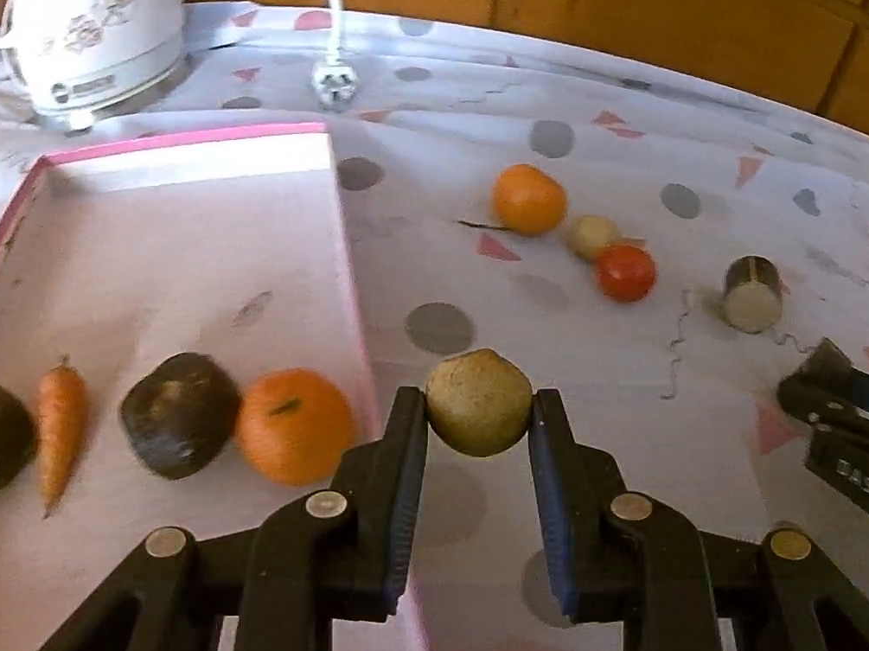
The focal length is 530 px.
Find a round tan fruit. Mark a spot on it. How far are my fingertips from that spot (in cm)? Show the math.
Where the fingertips would meet: at (472, 400), depth ~ 13.1 cm
Round tan fruit: at (480, 400), depth ~ 11.1 cm
Ahead = object depth - fingertip depth = 11.1 - 13.1 = -2.0 cm
Right of the fingertips ~ 0.2 cm
Down from the fingertips ~ -0.5 cm
Straight-line distance = sqrt(ahead**2 + right**2 + down**2) = sqrt((-2.0)**2 + 0.2**2 + (-0.5)**2) = 2.1 cm
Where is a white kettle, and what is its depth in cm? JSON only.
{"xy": [95, 7], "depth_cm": 26.6}
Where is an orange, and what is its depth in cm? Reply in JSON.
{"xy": [296, 426], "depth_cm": 14.9}
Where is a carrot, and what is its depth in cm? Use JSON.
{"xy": [62, 430], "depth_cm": 14.5}
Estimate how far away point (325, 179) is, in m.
0.29
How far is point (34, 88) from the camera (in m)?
0.29
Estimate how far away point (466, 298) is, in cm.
24.7
